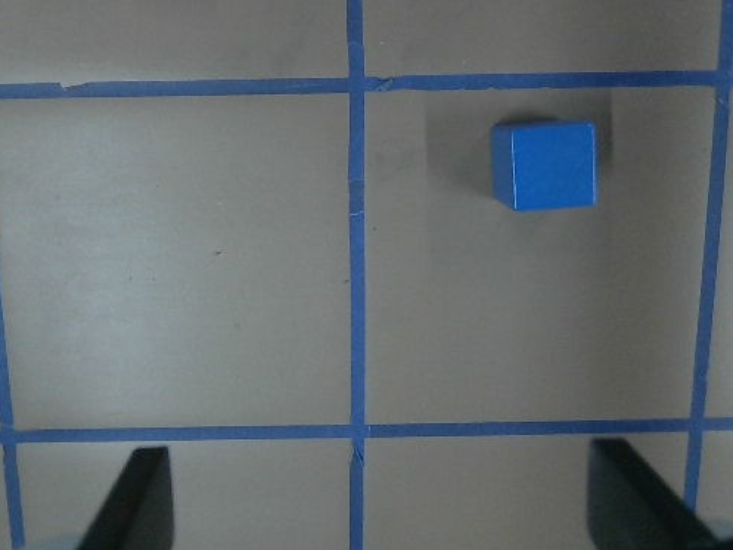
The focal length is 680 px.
Q1. Quick sanity check: is the blue block at [543, 159] closer than 20 cm to the end effector tips? Reply YES or NO.
A1. NO

